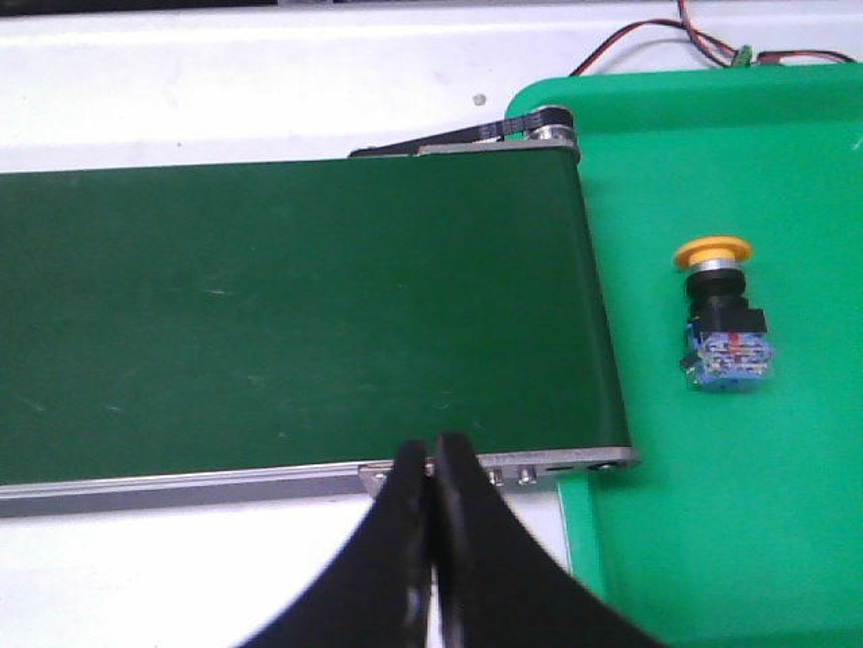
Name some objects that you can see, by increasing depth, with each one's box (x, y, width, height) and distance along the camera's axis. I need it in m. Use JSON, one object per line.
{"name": "dark green board", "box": [0, 148, 628, 337], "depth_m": 0.285}
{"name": "green tray", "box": [510, 65, 353, 583], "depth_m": 0.318}

